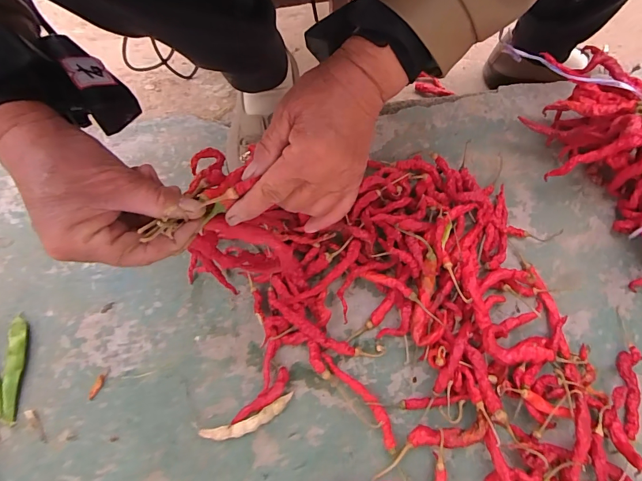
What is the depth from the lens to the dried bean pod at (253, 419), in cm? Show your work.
Opposite edges: (198, 434), (293, 394)
Real size across the line of sight ≈ 9.3 cm
Size in pixels = sqrt((293 - 198)^2 + (434 - 394)^2) = 103 px
Focal length ≈ 380 px
Distance = focal length * real size / size in pixels = 380 * 9.3 / 103 = 34.3 cm
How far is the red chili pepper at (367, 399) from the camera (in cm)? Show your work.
Opposite edges: (328, 355), (395, 448)
Real size across the line of sight ≈ 10.6 cm
Size in pixels = sqrt((395 - 328)^2 + (448 - 355)^2) = 115 px
Distance = focal length * real size / size in pixels = 380 * 10.6 / 115 = 35.0 cm
